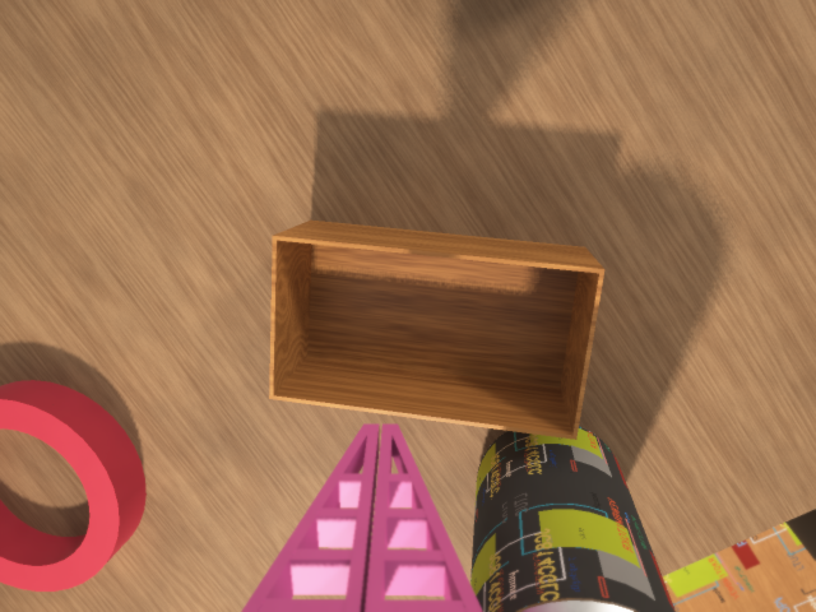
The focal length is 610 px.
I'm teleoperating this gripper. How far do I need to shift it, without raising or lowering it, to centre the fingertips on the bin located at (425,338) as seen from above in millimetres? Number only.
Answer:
19
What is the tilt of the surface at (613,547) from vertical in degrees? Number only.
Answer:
0
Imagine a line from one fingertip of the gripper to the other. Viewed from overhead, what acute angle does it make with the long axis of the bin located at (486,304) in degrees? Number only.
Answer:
4
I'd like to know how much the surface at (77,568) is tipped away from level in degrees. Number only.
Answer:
0
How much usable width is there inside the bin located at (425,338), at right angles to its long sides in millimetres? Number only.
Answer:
62
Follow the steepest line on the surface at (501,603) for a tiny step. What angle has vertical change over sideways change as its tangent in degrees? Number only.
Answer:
90
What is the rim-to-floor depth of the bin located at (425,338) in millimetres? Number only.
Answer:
47
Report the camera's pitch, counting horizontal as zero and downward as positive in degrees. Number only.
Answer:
73
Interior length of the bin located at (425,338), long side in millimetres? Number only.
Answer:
116
